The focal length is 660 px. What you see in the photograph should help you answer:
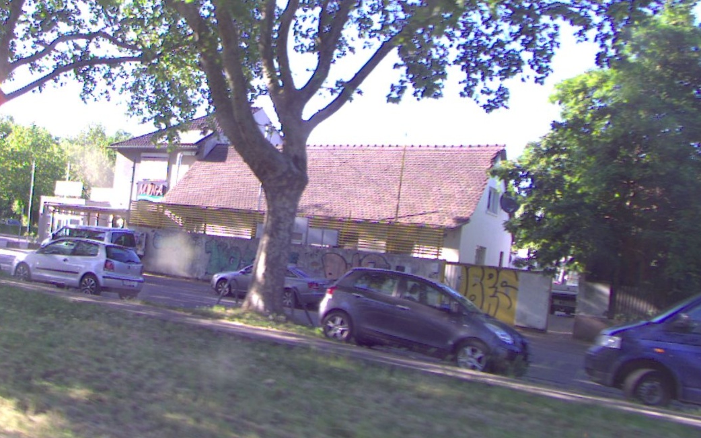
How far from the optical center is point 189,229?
29.5 meters

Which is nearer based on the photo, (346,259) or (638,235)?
(638,235)

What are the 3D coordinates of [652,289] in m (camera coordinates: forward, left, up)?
(20.06, -8.38, -1.96)

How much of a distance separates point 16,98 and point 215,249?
36.9 ft

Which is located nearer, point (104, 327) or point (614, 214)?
point (104, 327)

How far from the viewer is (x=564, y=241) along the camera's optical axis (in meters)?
20.5

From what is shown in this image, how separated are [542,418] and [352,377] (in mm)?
2078

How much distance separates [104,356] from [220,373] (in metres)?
1.32

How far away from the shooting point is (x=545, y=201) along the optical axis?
2342 centimetres

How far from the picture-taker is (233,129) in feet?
45.5

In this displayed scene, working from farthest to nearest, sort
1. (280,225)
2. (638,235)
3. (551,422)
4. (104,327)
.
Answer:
(638,235) → (280,225) → (104,327) → (551,422)

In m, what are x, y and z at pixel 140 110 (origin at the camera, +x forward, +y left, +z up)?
(26.60, 8.61, 4.31)

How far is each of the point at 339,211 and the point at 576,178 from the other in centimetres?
928

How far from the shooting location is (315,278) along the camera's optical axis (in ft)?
75.8

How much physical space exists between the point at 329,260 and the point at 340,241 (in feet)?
2.69

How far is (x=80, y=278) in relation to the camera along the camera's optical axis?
1597 centimetres

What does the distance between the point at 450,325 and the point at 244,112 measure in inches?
212

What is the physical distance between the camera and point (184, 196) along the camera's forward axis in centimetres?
3311

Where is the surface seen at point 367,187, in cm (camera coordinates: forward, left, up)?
(2954, -66, 131)

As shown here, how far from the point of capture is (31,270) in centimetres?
1661

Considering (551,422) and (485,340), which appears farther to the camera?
(485,340)

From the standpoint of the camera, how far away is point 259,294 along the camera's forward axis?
44.1 feet

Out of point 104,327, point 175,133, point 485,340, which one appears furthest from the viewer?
point 175,133
